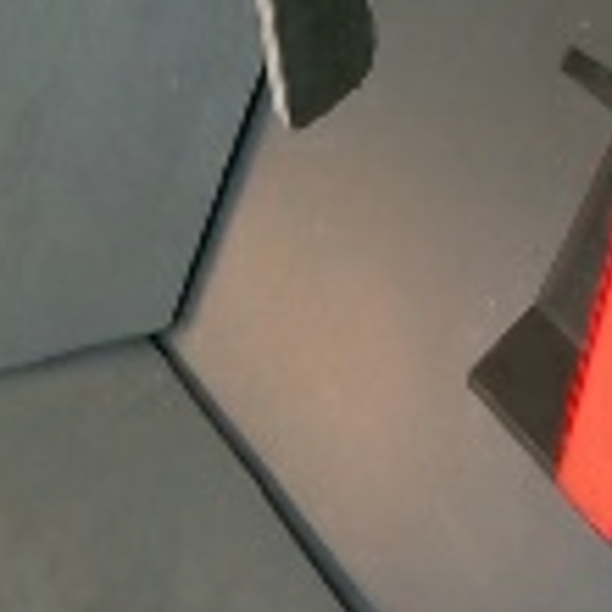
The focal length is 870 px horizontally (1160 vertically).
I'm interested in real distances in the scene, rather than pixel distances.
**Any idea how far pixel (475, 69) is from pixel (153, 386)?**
I'd say 22.2 cm.

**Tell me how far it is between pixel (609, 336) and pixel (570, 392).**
Estimated: 7.7 cm.

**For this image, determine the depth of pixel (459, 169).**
Around 38.6 cm.

